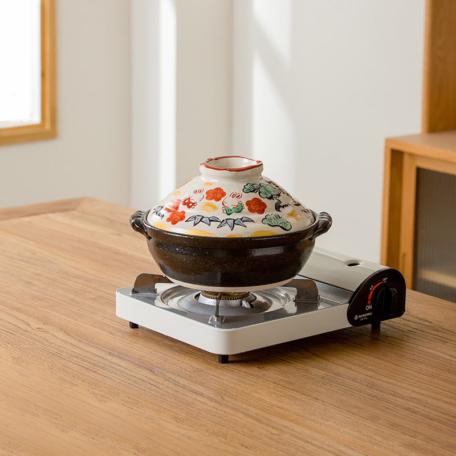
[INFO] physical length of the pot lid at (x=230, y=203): 0.19 m
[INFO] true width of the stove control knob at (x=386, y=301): 0.04 m
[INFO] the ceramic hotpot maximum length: 0.24 m
